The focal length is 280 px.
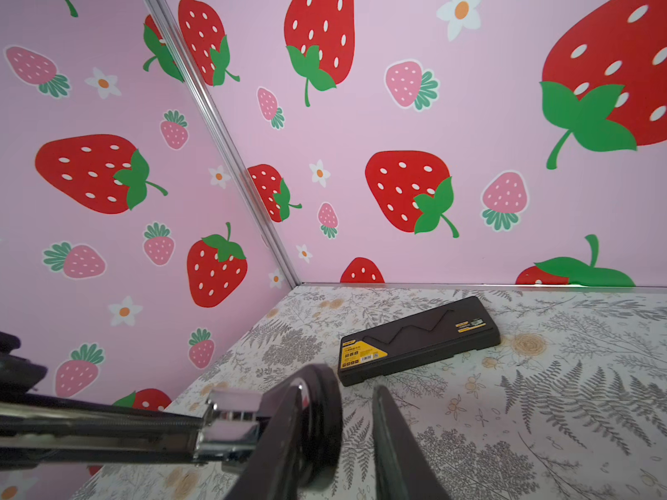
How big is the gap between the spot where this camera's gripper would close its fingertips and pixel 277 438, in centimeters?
2.8

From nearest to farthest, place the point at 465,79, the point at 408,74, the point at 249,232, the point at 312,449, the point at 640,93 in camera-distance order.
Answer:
the point at 312,449
the point at 640,93
the point at 465,79
the point at 408,74
the point at 249,232

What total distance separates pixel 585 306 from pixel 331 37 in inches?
22.90

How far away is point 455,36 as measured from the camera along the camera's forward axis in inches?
15.69

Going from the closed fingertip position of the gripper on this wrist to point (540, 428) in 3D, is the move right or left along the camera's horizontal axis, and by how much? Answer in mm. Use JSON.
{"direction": "right", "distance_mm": 215}

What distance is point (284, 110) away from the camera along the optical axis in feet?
2.146

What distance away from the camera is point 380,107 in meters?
0.516

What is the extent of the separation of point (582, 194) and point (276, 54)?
0.611 meters

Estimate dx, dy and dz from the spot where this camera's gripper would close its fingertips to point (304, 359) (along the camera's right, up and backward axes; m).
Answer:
(-0.057, -0.155, -0.467)

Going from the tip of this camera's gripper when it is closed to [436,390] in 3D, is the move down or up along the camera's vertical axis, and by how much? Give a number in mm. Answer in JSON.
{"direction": "down", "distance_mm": 129}

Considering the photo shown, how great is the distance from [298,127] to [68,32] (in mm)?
515

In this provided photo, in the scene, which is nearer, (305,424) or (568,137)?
(305,424)

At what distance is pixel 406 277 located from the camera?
2.184ft

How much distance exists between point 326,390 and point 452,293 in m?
0.495

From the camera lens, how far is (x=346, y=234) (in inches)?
28.51

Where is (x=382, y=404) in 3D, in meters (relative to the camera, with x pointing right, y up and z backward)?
(0.015, -0.043, -0.084)

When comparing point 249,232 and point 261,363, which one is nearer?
point 261,363

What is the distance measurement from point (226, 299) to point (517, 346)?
0.697 meters

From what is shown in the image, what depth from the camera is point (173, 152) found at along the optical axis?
732mm

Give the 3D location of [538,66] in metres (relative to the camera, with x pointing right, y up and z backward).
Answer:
(0.271, 0.228, -0.360)

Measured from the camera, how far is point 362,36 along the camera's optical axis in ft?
1.559

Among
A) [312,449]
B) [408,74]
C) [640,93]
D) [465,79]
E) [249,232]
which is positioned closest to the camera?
[312,449]

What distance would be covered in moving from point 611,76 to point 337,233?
54.7 cm

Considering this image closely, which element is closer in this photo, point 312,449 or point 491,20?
point 312,449

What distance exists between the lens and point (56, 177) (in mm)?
575

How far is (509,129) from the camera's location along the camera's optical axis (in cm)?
41.1

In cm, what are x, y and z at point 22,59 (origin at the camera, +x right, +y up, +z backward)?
(-60.7, 34.9, -54.7)
